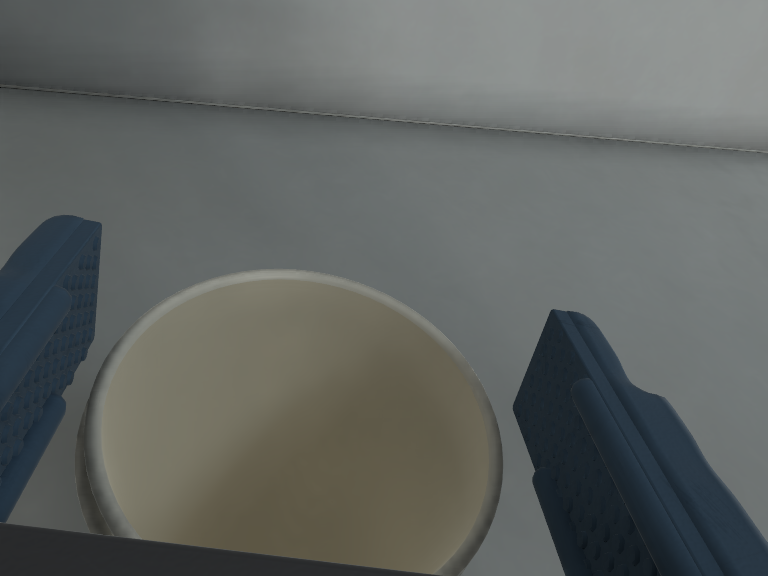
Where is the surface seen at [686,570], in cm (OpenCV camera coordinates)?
(4.0, 3.7, 9.2)

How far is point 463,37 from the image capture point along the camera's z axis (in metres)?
0.511

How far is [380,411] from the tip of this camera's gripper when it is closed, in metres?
0.053

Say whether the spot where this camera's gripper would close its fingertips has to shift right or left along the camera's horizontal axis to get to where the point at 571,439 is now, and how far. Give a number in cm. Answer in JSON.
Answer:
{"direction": "right", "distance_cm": 4.8}

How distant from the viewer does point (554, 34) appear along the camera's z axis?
52.9cm

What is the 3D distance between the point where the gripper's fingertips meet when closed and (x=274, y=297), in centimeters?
3.2

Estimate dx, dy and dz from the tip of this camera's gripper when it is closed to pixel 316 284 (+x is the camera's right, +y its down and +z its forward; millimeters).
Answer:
(-5, -8, 28)

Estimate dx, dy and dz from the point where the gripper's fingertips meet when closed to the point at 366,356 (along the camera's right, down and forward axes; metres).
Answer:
(0.008, 0.011, 0.038)

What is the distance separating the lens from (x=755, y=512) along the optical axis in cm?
34.7

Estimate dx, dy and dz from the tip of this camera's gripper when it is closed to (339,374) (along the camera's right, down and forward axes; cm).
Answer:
(0.0, 1.7, 4.5)

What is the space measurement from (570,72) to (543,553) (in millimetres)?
391

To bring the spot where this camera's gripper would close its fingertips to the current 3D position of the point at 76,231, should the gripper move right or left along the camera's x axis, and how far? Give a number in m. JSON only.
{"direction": "left", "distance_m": 0.045}

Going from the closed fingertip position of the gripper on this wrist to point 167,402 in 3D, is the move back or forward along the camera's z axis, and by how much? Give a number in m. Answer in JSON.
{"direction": "forward", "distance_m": 0.025}

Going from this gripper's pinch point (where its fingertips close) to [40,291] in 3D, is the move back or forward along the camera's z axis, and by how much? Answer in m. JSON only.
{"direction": "back", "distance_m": 0.041}

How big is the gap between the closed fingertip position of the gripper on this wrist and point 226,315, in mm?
37

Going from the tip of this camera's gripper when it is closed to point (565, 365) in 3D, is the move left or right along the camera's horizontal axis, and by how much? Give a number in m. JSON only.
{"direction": "right", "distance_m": 0.049}

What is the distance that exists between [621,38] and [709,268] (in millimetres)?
192

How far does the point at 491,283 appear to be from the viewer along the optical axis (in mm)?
428

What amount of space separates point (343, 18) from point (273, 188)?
5.22 inches

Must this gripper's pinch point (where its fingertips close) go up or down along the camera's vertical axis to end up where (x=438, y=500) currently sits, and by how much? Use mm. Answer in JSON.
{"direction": "down", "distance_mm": 45}
